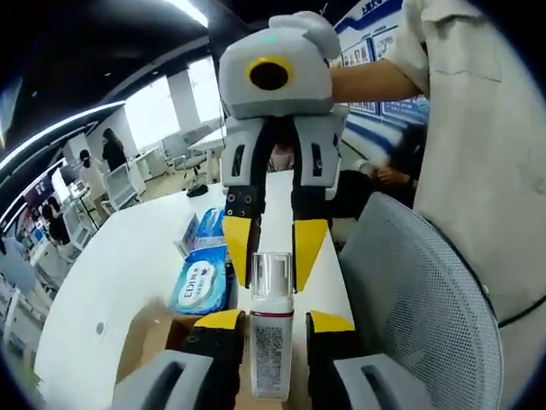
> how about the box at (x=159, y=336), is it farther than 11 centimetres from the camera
Yep.
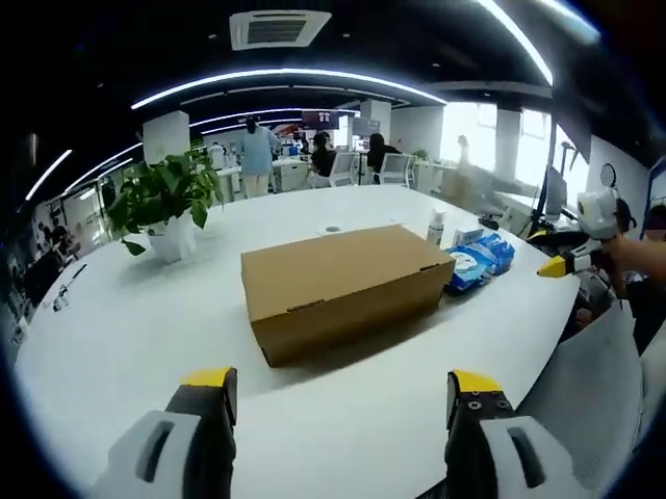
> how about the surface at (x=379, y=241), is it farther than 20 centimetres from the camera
Yep.
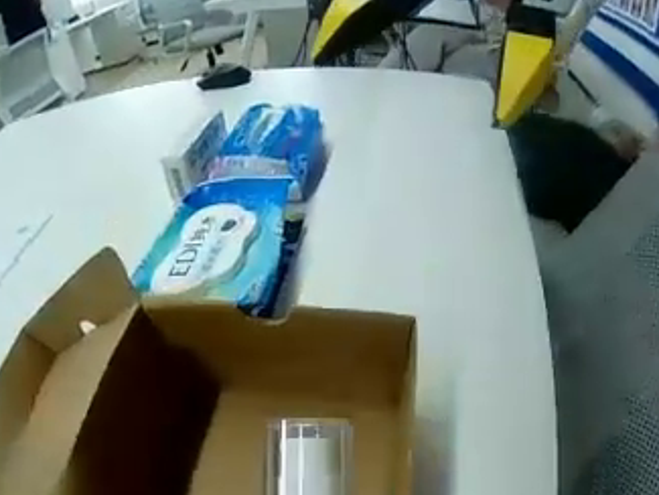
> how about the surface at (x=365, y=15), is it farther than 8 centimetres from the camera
Yep.
